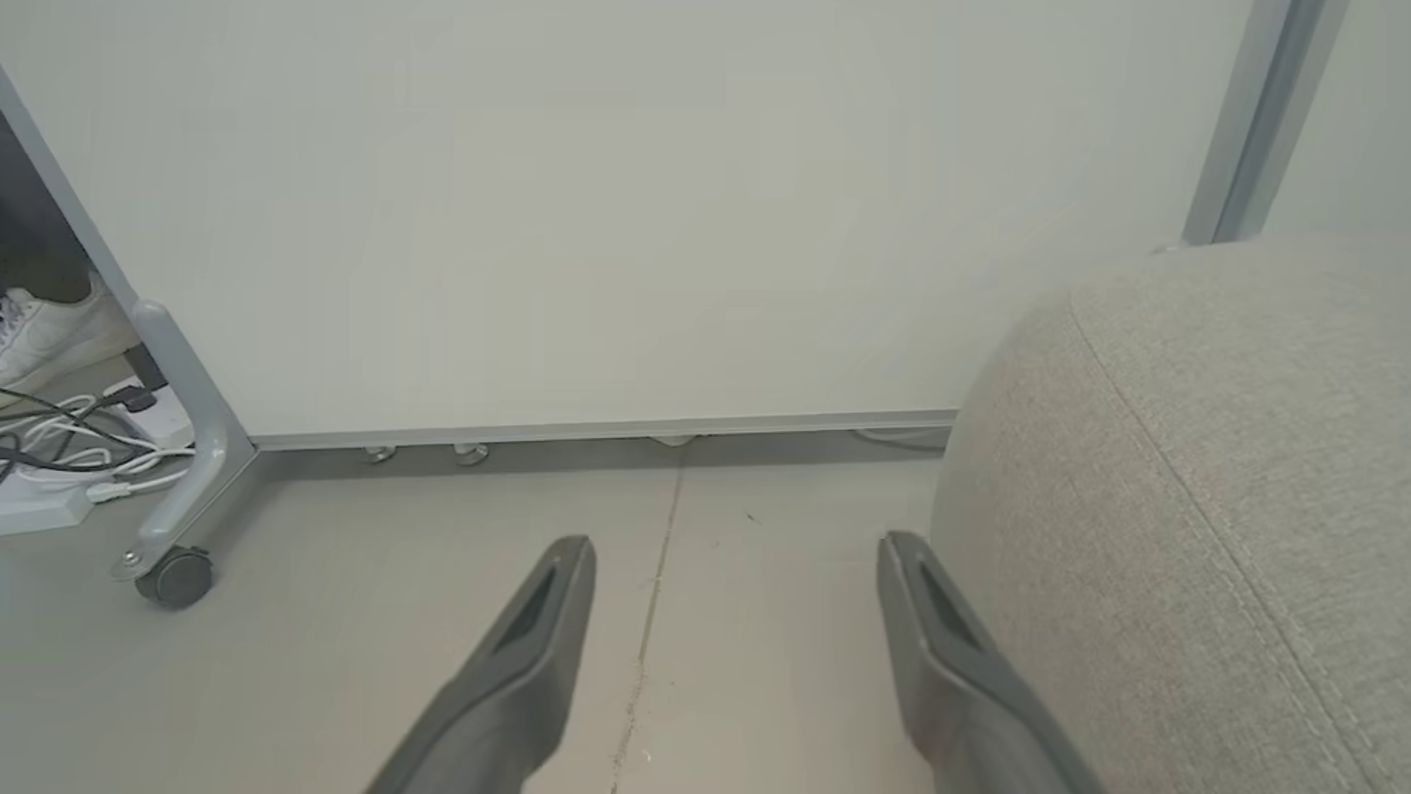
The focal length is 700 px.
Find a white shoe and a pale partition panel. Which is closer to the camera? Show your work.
White shoe: pixel (33, 339), depth ≈ 99.0 cm
Pale partition panel: pixel (599, 183), depth ≈ 55.2 cm
Comparison: 55.2 < 99.0
Answer: pale partition panel
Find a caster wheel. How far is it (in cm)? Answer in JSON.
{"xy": [173, 580], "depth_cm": 62.6}
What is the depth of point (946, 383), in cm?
65.8
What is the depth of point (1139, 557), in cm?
21.1
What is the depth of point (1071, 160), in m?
0.530
